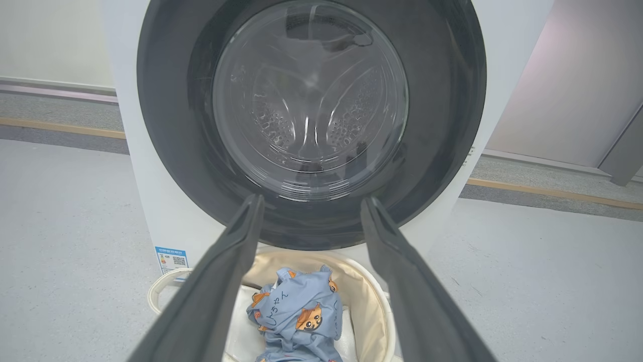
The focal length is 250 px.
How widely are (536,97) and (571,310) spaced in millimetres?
1188

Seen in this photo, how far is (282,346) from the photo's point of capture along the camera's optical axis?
40.5cm

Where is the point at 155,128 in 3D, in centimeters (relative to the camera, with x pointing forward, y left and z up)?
(36.8, 25.2, 7.2)

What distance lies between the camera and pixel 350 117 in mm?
416

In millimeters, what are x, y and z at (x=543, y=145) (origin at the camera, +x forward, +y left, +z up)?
(1557, -1424, 198)

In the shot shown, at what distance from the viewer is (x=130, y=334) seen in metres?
0.51

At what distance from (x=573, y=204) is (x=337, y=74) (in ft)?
5.54

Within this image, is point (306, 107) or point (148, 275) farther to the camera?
point (148, 275)

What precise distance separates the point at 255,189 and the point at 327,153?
0.477 ft

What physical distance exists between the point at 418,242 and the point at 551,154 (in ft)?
5.62

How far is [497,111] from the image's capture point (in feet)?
1.27

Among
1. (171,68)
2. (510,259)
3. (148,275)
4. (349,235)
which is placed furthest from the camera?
(510,259)

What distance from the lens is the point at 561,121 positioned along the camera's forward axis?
4.840 feet

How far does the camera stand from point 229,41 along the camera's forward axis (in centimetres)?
34.3

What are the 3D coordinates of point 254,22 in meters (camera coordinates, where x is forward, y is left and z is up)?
(0.332, 0.093, 0.210)

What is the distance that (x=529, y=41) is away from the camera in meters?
0.34

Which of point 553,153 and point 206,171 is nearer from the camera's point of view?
point 206,171

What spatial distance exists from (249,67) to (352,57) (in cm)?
15.6

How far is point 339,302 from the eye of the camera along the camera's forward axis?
17.02 inches

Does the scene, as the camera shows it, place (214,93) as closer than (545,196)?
Yes

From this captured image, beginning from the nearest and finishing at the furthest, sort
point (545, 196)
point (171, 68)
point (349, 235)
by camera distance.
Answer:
1. point (171, 68)
2. point (349, 235)
3. point (545, 196)

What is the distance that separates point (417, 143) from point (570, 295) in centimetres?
91.6

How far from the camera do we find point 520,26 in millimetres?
326
